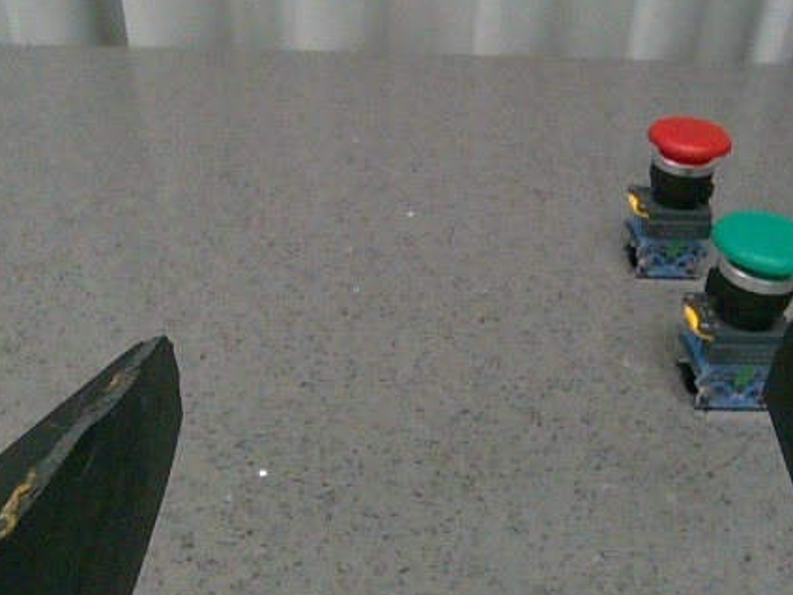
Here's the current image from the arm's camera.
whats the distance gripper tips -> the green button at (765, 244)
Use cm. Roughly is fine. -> approx. 21 cm
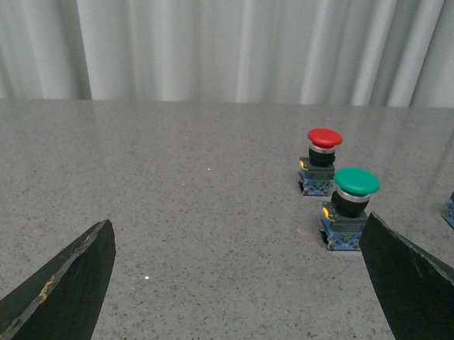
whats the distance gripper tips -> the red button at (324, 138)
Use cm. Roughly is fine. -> approx. 28 cm
